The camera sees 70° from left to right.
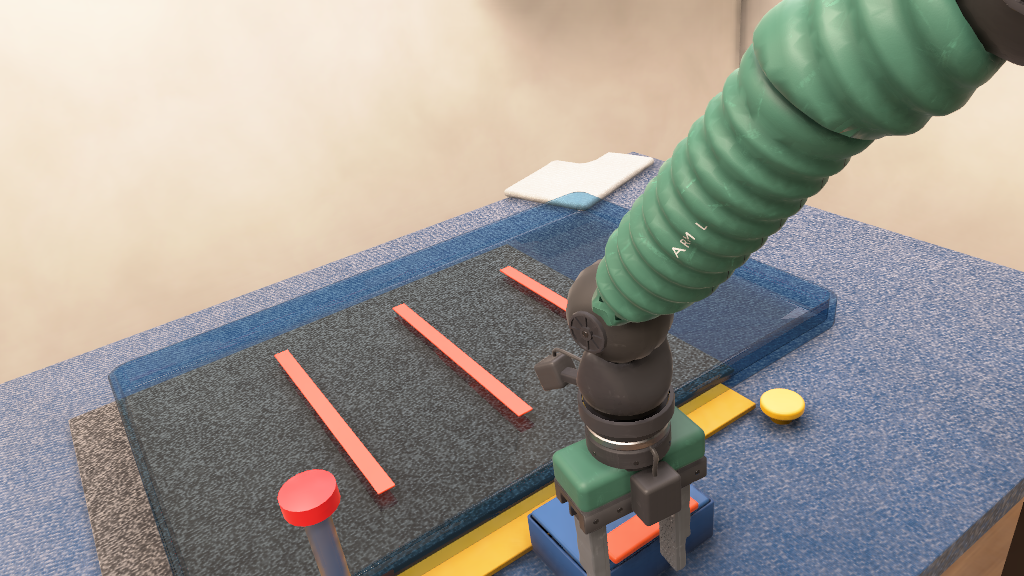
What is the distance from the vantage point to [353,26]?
1624 millimetres

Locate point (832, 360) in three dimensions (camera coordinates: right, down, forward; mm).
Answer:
(438, 99, 1007)

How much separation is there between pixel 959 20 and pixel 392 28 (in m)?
1.560

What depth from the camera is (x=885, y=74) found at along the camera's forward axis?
0.282m

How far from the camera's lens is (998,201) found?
184.5 centimetres

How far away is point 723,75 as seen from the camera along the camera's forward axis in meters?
2.333

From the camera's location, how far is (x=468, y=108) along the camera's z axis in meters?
1.859

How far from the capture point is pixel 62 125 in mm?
1384

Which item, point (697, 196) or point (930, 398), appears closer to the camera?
point (697, 196)

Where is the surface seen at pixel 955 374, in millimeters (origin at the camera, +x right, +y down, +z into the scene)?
(573, 112, 953)

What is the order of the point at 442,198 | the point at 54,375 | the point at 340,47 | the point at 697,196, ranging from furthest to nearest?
1. the point at 442,198
2. the point at 340,47
3. the point at 54,375
4. the point at 697,196

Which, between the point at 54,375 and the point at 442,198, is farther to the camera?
the point at 442,198

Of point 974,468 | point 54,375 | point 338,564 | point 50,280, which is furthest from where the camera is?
point 50,280

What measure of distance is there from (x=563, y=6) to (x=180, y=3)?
93.1cm

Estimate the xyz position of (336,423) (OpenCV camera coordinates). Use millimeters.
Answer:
(-230, 177, 965)

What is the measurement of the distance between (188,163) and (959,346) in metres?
1.426

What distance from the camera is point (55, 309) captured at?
1.488 metres

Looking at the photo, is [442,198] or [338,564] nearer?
[338,564]

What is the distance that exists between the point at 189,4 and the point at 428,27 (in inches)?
20.61

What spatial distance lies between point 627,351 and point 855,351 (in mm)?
675

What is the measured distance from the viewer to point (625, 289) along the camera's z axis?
0.437 meters

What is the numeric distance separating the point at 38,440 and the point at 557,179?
1090 mm

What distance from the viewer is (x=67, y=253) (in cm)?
146.4
